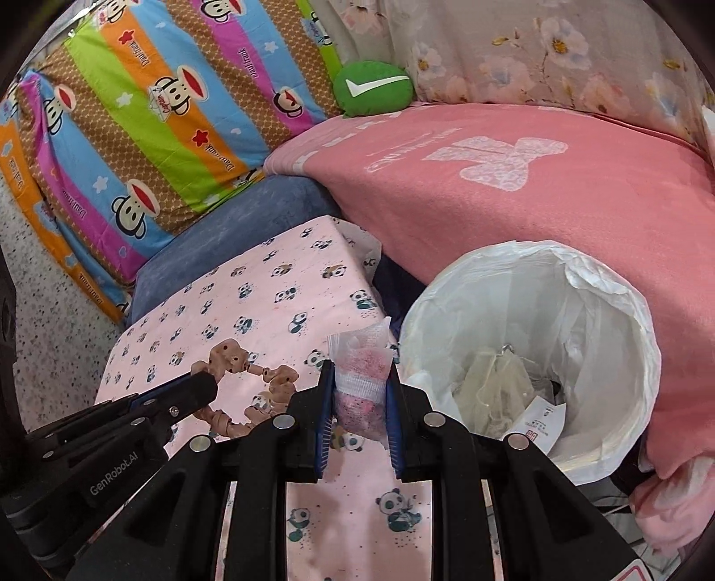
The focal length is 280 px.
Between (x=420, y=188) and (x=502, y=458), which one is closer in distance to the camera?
(x=502, y=458)

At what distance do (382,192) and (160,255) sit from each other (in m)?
0.861

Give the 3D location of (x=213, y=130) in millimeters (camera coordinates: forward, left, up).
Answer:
(789, 547, 637)

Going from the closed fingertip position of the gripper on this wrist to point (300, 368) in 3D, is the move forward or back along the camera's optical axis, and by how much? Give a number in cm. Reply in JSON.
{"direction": "forward", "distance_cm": 15.5}

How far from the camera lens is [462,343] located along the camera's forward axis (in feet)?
1.172

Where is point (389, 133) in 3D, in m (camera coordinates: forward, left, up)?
(0.677, -0.084, 0.469)

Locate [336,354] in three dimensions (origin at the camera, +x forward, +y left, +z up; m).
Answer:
(0.126, 0.010, -0.025)

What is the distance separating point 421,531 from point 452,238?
0.392 meters

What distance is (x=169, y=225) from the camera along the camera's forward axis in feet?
2.831

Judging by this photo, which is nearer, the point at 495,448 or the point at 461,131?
the point at 495,448

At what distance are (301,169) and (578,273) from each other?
79.0 centimetres

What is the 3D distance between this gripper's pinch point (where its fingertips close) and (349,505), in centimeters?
13.1

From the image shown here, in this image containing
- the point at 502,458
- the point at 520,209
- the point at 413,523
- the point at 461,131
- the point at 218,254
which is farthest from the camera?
the point at 218,254

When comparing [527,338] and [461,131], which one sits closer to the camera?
[527,338]

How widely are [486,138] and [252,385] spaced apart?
2.048 feet

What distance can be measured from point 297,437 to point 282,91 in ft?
4.061

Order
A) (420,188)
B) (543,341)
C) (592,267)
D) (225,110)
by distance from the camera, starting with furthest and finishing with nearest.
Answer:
(225,110)
(420,188)
(543,341)
(592,267)

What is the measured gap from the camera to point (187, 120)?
70.0cm

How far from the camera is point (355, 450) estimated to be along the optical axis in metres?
0.205

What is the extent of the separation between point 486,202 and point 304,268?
283 mm

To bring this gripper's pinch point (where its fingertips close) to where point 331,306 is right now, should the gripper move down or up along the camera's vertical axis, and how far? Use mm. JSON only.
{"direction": "up", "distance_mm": 29}

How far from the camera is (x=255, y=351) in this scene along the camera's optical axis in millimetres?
326

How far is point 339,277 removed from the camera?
0.371 meters

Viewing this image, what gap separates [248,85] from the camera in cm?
76.6

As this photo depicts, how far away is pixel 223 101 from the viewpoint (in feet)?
2.449

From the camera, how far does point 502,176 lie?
0.344 m

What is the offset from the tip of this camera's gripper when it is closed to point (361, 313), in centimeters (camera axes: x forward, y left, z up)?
(18.4, -0.2, 2.3)
